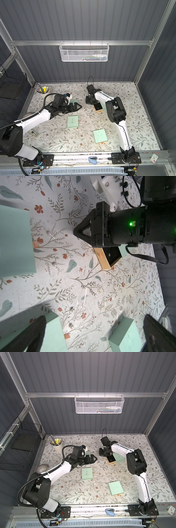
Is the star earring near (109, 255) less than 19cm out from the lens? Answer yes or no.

No

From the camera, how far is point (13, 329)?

15.8cm

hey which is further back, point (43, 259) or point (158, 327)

Point (43, 259)

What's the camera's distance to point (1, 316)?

15.2cm

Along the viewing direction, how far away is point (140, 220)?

13.7cm

